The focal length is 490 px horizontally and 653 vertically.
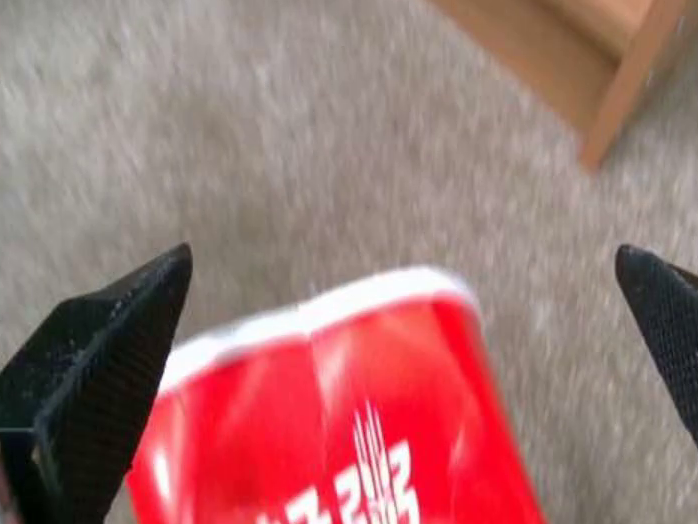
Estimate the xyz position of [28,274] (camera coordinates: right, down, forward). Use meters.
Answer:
(-0.248, 0.007, 0.379)

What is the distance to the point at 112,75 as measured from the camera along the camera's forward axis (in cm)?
44.3

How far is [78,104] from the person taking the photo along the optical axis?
16.96 inches

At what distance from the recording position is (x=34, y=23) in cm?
37.8

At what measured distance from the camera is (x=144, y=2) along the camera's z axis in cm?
44.2

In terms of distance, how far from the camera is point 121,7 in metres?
0.43

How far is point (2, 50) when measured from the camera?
1.209 ft

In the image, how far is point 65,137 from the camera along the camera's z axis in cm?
43.3

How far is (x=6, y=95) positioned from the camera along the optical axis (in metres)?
0.38

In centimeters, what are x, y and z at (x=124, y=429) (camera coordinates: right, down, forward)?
(-4.3, 2.4, 9.4)

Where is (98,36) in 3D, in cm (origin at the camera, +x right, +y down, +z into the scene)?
(-21.7, -14.7, 42.0)

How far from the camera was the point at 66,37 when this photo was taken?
40.1 centimetres
